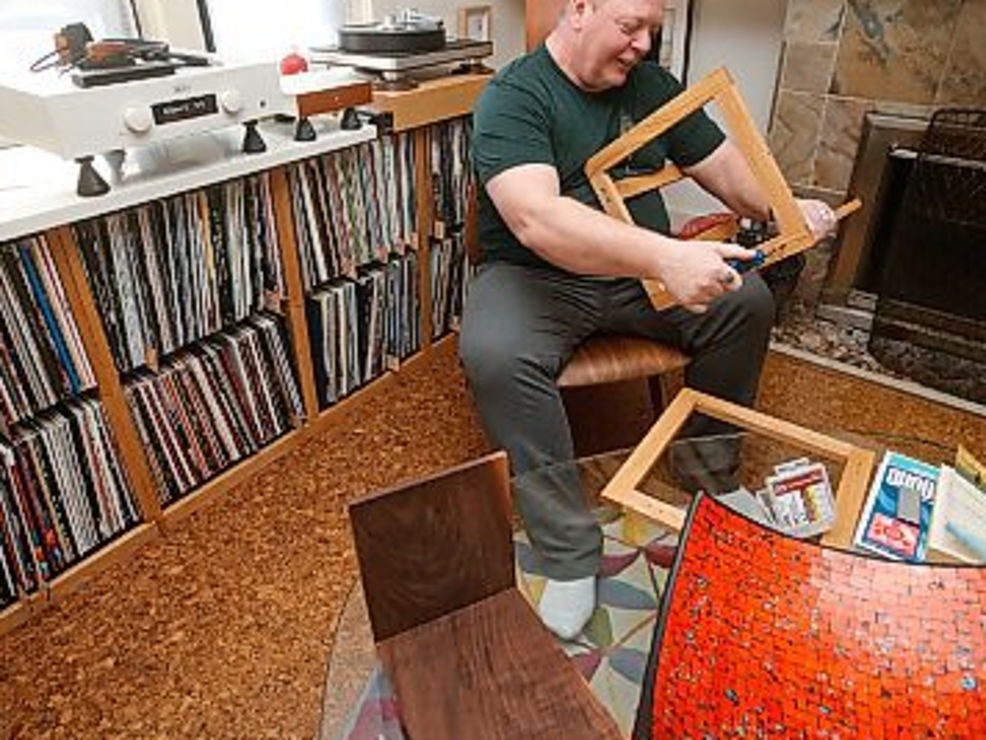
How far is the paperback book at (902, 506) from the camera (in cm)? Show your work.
Edge pixels: (913, 458), (887, 558)
True size: about 14.8 cm
Apparent size = sqrt((913 - 887)^2 + (558 - 458)^2) = 103 px
Focal length: about 680 px
Depth = focal length * true size / apparent size = 680 * 14.8 / 103 = 97.7 cm
